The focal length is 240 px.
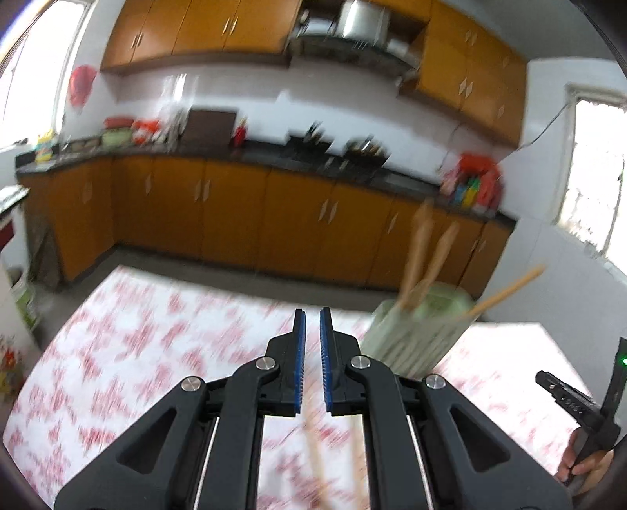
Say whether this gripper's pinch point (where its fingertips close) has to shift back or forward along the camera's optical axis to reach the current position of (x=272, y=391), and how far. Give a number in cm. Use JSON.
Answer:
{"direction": "back", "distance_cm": 6.2}

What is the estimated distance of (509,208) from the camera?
1.565 meters

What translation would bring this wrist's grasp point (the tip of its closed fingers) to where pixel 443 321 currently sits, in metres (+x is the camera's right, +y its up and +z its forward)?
(0.161, -0.048, 0.130)

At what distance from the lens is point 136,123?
54.91 inches

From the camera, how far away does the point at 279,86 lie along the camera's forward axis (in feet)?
5.024

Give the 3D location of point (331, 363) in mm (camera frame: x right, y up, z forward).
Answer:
(7, -39, 81)

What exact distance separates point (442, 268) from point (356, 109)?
1.403 metres

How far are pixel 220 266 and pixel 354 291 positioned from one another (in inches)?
38.53

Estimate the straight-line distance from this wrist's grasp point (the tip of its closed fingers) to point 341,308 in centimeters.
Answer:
142.6

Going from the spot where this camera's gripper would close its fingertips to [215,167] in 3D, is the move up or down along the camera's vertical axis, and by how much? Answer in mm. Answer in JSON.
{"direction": "up", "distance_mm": 541}

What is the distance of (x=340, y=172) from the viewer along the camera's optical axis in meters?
1.381

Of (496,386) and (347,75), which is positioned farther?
(347,75)

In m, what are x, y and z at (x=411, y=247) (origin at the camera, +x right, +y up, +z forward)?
(0.676, 0.051, 1.562)

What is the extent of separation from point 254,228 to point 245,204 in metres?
0.162

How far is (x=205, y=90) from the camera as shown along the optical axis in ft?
4.891

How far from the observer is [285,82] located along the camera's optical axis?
1.522 meters

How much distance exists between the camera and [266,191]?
1.350m

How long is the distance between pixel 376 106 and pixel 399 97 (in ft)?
0.768

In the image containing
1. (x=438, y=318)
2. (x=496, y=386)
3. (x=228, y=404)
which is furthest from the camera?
(x=496, y=386)

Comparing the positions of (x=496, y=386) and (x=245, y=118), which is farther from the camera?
(x=245, y=118)

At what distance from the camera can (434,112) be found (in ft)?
5.352

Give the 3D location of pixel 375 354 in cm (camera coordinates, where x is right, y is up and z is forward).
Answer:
(8.2, -13.0, 28.9)

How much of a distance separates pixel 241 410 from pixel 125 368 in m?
0.314

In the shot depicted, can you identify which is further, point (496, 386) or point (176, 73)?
point (176, 73)

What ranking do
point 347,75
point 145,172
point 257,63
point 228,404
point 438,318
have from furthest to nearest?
point 347,75 → point 257,63 → point 145,172 → point 438,318 → point 228,404

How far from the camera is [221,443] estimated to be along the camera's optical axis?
43mm

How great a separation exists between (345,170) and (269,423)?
4.730 feet
